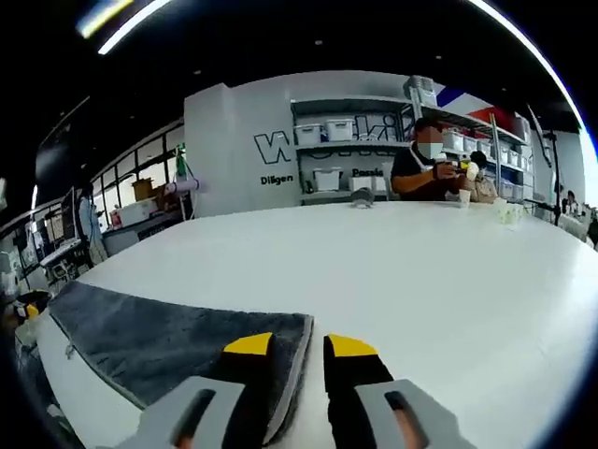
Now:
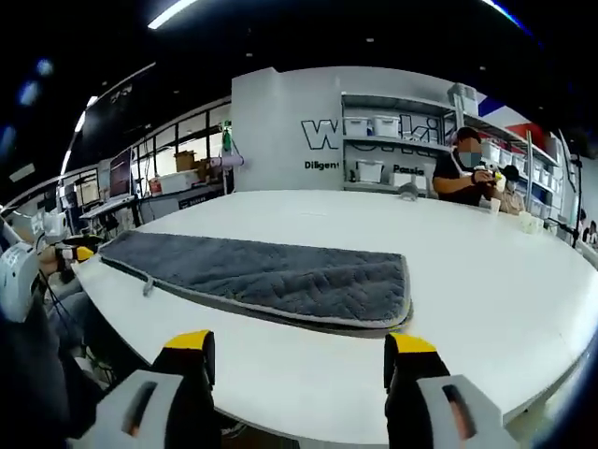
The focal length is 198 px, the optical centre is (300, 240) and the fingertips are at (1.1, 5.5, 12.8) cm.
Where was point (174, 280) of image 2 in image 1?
[83, 345]
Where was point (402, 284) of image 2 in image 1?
[290, 363]
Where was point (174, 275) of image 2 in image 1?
[82, 340]
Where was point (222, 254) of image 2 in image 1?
[121, 317]
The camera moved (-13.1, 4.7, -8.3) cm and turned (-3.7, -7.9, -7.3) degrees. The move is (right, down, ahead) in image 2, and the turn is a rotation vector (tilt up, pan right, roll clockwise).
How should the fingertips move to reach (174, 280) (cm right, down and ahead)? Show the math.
Same point in image 1: (83, 345)
Lens distortion: too large to triangulate
Depth: about 25.6 cm
Right of the camera: about -19.5 cm
Down from the camera: about 6.0 cm
From the fingertips = (right, down, depth) - fingertips = (-19.5, 6.0, 25.6) - (1.1, 5.5, 12.8) = (-20.6, 0.5, 12.8) cm
Between the fingers? no
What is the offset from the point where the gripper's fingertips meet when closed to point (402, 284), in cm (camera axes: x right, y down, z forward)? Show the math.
Same point in image 1: (290, 363)
Lens distortion: too large to triangulate
Depth: about 21.7 cm
Right of the camera: about 12.5 cm
Down from the camera: about 5.4 cm
From the fingertips = (right, down, depth) - fingertips = (12.5, 5.4, 21.7) - (1.1, 5.5, 12.8) = (11.4, -0.1, 8.9) cm
Between the fingers? no
